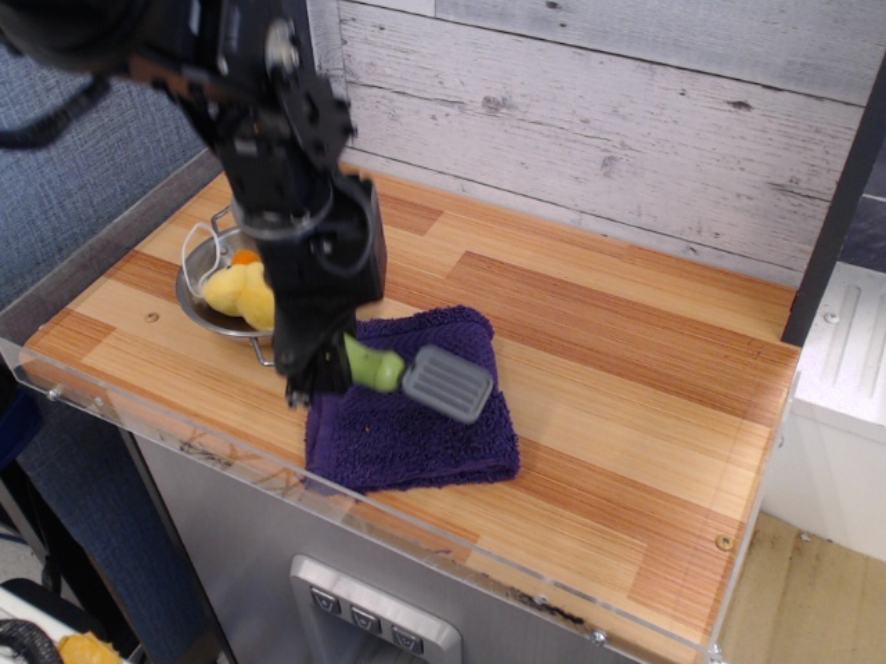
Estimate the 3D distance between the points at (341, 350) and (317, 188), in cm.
7.7
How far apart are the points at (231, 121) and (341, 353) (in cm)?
11.2
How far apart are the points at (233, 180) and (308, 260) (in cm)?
4.4
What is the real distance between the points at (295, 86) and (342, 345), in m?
0.130
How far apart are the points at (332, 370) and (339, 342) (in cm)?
1.3
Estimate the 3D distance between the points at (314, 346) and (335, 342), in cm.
2.1
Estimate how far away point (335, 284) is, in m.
0.348
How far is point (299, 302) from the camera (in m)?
0.354
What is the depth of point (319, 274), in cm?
34.3
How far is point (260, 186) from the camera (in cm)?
31.0
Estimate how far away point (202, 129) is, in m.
0.302
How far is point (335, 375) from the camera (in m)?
0.374
